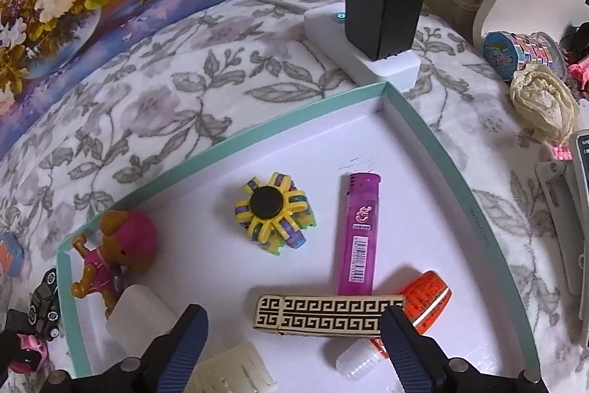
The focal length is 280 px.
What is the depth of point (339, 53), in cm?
19.8
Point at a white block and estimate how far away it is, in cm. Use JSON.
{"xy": [141, 313], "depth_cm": 15.0}
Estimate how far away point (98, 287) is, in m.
0.16
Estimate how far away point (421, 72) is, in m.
0.20
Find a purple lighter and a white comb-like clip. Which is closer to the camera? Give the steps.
Purple lighter: at (359, 231), depth ≈ 15.9 cm
White comb-like clip: at (227, 390), depth ≈ 11.8 cm
Depths: 11.8 < 15.9
Answer: white comb-like clip
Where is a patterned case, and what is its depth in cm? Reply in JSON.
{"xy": [327, 315], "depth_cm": 13.5}
